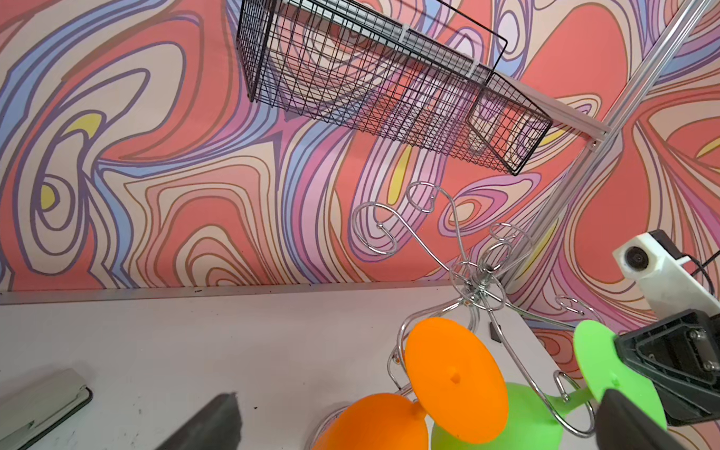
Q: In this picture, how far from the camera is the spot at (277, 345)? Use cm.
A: 58.8 cm.
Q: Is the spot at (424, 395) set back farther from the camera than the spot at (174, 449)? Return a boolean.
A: True
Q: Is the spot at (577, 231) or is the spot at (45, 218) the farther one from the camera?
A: The spot at (577, 231).
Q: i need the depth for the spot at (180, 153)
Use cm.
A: 51.7 cm.
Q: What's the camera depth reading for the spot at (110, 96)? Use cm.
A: 45.4 cm.
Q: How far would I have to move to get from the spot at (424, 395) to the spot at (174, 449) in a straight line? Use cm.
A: 15.1 cm.
